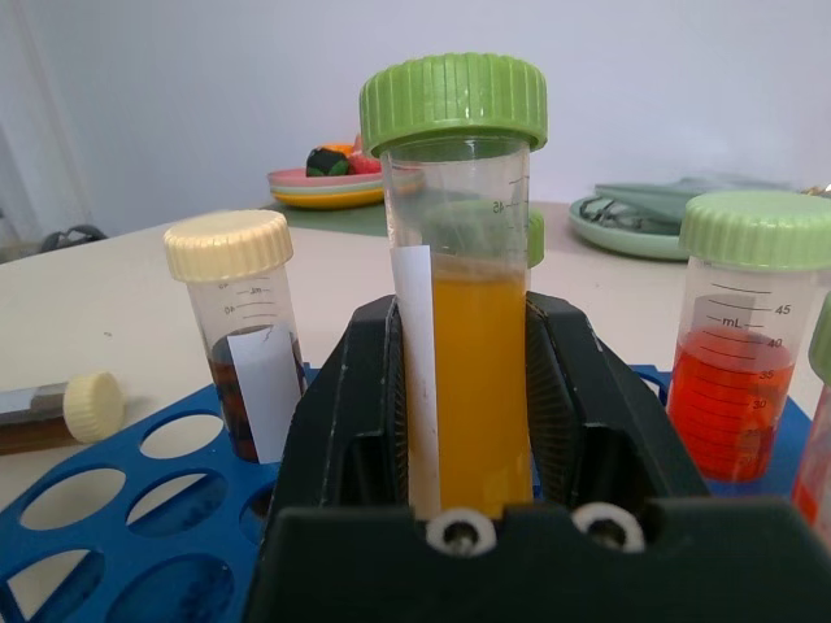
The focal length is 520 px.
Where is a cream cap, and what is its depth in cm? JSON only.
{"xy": [223, 245], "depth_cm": 13.0}
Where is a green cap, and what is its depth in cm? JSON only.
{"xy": [448, 94], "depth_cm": 7.8}
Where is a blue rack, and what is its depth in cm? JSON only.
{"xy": [169, 550], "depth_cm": 11.8}
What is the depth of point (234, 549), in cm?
11.7
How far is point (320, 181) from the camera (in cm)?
66.0
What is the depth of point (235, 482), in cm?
14.6
